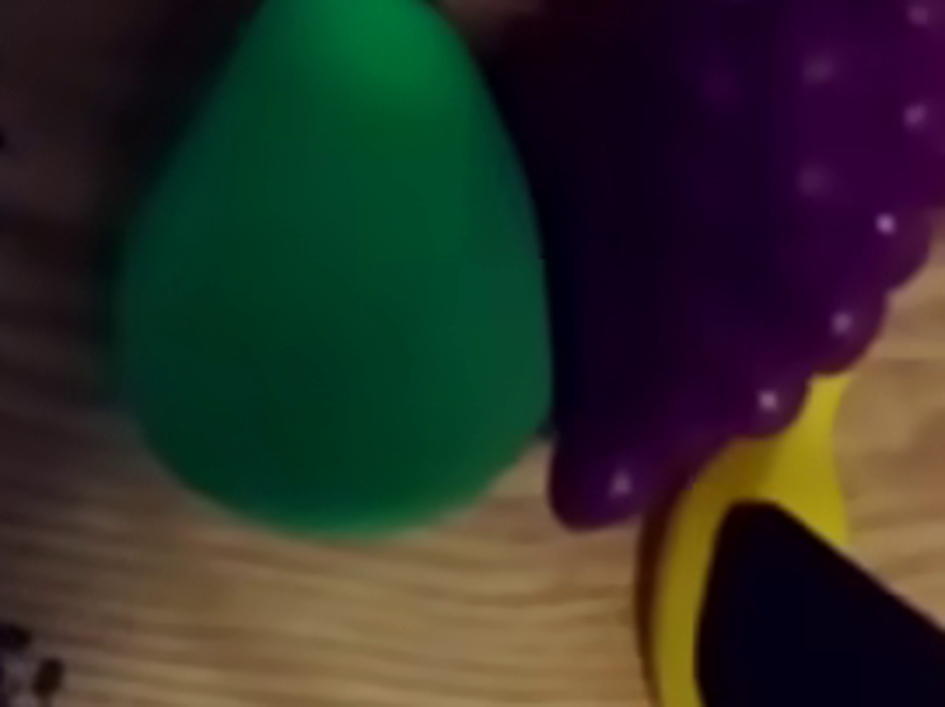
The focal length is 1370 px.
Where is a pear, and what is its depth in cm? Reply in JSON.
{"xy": [330, 302], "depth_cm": 17.5}
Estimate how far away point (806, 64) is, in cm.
17.4
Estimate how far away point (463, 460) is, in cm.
18.3
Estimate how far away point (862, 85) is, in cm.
17.4
